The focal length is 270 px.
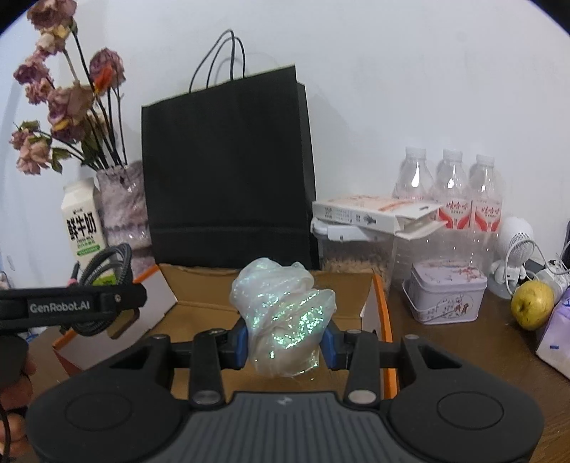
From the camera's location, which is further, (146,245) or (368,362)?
(146,245)

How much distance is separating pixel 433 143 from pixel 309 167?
21.3 centimetres

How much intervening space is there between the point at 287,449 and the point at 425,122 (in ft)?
1.449

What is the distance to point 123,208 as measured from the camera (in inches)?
14.53

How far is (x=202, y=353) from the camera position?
0.078 metres

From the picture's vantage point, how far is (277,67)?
35.1cm

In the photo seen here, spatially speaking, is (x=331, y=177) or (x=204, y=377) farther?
(x=331, y=177)

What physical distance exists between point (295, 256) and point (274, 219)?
0.180ft

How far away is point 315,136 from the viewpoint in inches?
15.22

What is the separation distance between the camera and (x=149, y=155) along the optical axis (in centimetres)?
34.0

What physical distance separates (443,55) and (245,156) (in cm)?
36.7

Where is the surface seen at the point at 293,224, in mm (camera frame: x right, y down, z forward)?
(9, -39, 325)

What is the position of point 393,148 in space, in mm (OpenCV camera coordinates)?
(168, -170, 365)

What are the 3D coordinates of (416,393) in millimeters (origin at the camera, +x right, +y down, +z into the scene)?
(32, 34, 53)

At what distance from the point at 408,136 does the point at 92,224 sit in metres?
0.552

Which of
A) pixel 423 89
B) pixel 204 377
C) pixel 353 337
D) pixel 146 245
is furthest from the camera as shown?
pixel 146 245

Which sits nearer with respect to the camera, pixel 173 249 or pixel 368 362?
pixel 368 362

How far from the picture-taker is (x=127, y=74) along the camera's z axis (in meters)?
0.391

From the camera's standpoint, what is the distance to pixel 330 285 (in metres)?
0.334

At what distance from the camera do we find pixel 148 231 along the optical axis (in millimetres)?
398

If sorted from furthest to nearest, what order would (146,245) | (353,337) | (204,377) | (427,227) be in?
1. (146,245)
2. (427,227)
3. (353,337)
4. (204,377)

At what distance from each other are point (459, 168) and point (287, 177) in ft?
0.885

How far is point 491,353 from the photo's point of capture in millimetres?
235
